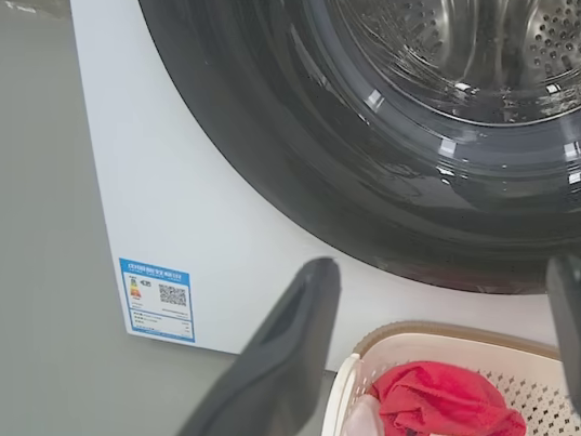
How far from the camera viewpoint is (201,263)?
51.5 centimetres

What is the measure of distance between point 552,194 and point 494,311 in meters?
0.146

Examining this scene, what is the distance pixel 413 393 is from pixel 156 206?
0.264m

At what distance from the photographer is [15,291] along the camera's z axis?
2.164 ft

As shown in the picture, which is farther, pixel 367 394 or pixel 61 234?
pixel 61 234

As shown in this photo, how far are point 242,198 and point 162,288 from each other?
14.4 cm

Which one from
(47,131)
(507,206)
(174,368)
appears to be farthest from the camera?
(47,131)

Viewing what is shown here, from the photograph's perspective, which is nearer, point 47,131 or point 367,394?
point 367,394

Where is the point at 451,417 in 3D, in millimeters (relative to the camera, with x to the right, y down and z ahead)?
(127, 161, 406)

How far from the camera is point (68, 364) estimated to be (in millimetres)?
600

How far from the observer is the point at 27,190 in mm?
776

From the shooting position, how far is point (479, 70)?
0.387 metres

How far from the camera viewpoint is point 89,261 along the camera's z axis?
2.301 feet

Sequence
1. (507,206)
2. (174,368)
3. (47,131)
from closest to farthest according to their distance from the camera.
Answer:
(507,206) → (174,368) → (47,131)

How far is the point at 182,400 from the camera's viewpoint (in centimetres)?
57.3

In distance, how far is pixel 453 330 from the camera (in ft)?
1.636

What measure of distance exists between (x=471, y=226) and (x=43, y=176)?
0.607 m

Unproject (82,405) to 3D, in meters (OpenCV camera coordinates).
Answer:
(-0.192, 0.179, 0.569)

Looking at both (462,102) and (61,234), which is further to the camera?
(61,234)

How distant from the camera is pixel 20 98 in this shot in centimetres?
92.1

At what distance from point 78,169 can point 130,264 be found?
336 mm

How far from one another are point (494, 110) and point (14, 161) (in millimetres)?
663

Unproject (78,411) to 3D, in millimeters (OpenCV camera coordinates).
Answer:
(-194, 184, 564)
